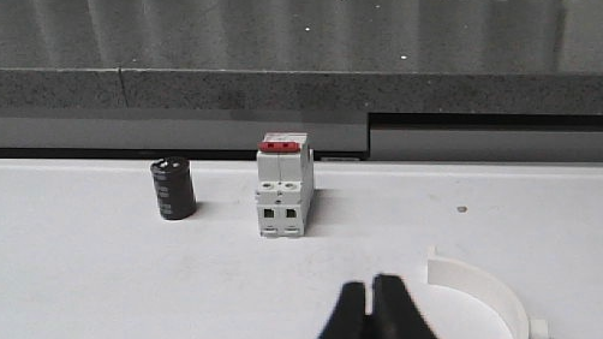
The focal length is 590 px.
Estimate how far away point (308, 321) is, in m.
0.39
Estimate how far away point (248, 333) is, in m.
0.38
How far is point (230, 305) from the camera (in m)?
0.40
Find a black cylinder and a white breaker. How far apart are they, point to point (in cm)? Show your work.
Black cylinder: pixel (173, 185), depth ≈ 48.4 cm
White breaker: pixel (285, 155), depth ≈ 46.1 cm
Offset across the image ≈ 9.7 cm
Depth offset = 48.4 - 46.1 = 2.3 cm
Total distance = sqrt(offset across the image^2 + depth offset^2) = sqrt(9.7^2 + 2.3^2) = 10.0 cm
